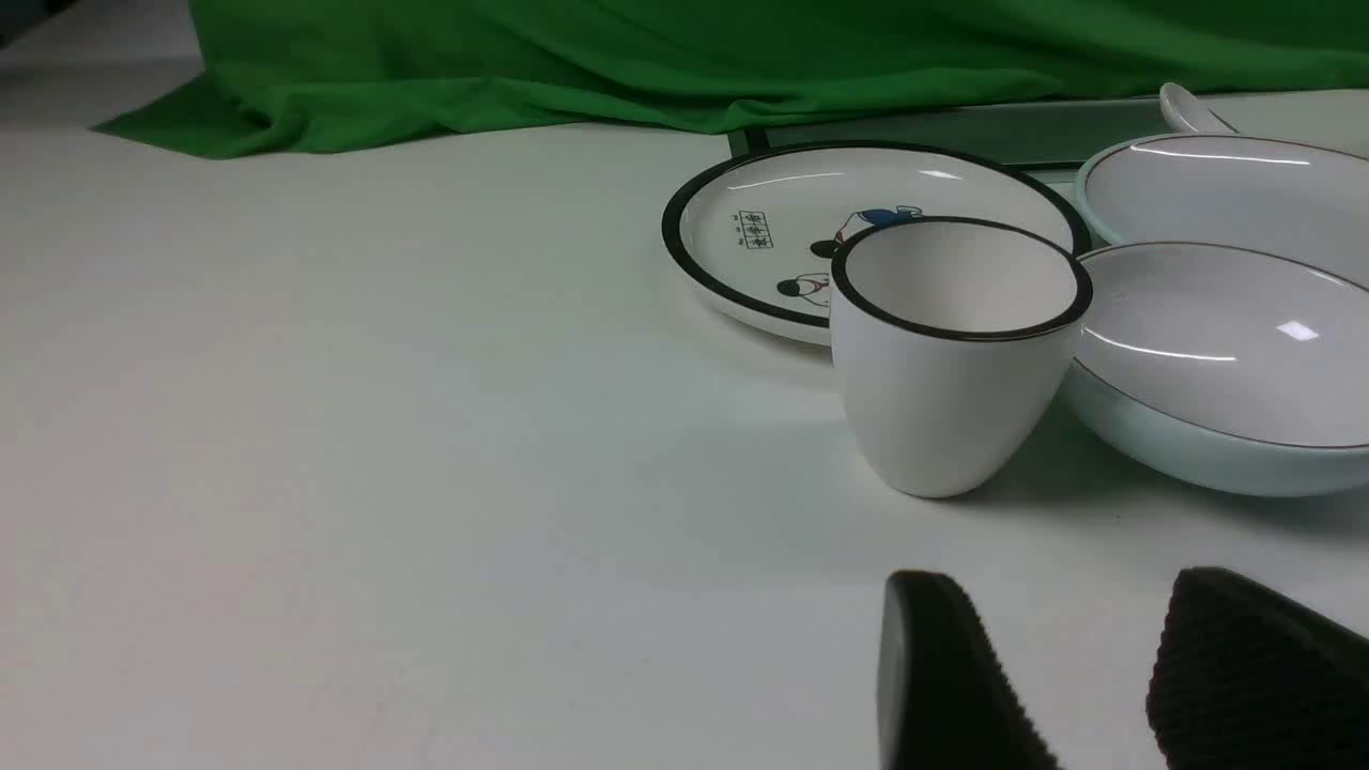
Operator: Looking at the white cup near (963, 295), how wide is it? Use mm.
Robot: It measures about 68 millimetres.
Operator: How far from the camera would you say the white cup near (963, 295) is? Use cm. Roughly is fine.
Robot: The camera is 33 centimetres from the white cup near (963, 295).
